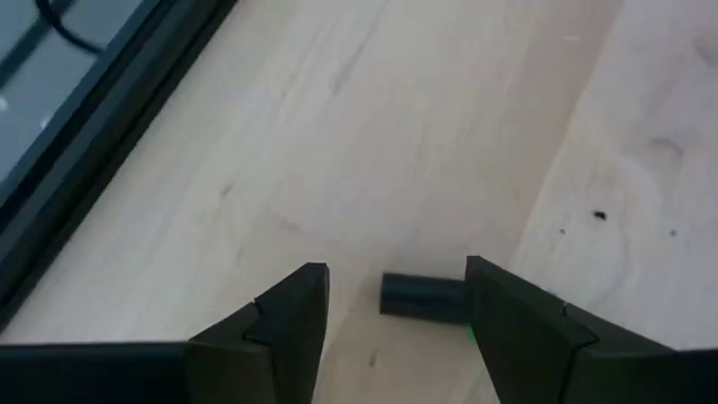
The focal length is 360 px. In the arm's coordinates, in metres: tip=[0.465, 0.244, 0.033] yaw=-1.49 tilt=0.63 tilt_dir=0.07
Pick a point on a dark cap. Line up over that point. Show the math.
Dark cap: pixel (422, 294)
Spot straight below the gripper: (389, 275)
Error right in the picture: about 0.011 m
Error up in the picture: about -0.007 m
Picture right, in the arm's axes = (cos(yaw), sin(yaw)) = (cos(-1.49), sin(-1.49)) = (0.081, -0.997)
Picture up, in the arm's axes = (-sin(yaw), cos(yaw)) = (0.997, 0.081)
Move = error right * picture right + error up * picture up = 0.011 * (0.081, -0.997) + (-0.007) * (0.997, 0.081) = (-0.006, -0.012) m
Goal = tip + move = (0.465, 0.244) + (-0.006, -0.012) = (0.459, 0.232) m
Distance to move = sqrt((-0.006)^2 + (-0.012)^2) = 0.013 m
Lined up to begin with (within 0.02 m)? 0.013 < 0.02, so yes
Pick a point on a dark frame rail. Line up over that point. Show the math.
Dark frame rail: pixel (67, 168)
Spot straight below the gripper: (389, 275)
Error right in the picture: about -0.120 m
Error up in the picture: about 0.039 m
Picture right, in the arm's axes = (cos(yaw), sin(yaw)) = (cos(-1.49), sin(-1.49)) = (0.081, -0.997)
Picture up, in the arm's axes = (-sin(yaw), cos(yaw)) = (0.997, 0.081)
Move = error right * picture right + error up * picture up = -0.120 * (0.081, -0.997) + 0.039 * (0.997, 0.081) = (0.029, 0.123) m
Goal = tip + move = (0.465, 0.244) + (0.029, 0.123) = (0.494, 0.367) m
Distance to move = sqrt(0.029^2 + 0.123^2) = 0.126 m
Lined up to begin with (within 0.02 m)? 0.126 >= 0.02, so no
